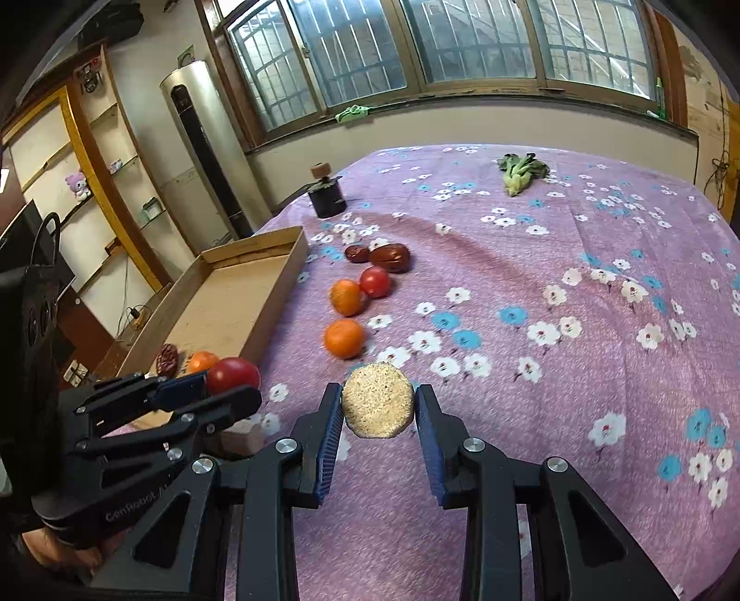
**Find the distance between the point at column 480, row 316 and the camera. In mm, please.**
222mm.

**Please report the distance between the lens and the point at column 165, row 495. In mm, please.**
48mm.

**closest to cam between the point at column 614, row 286 and the point at column 547, row 160?**
The point at column 614, row 286.

**Distance from the point at column 206, row 425 to the point at column 437, row 85? In mm, please.**
1563mm.

**distance the point at column 614, row 286 and the point at column 480, row 316
In mm, please.**
133mm.

**How far away from the viewer does the point at column 262, row 363 sit? In mm, please.**
253mm.

**Along the camera's optical axis, how much farther is the point at column 437, row 85 than the point at column 206, row 425? In mm, please.**
923mm.

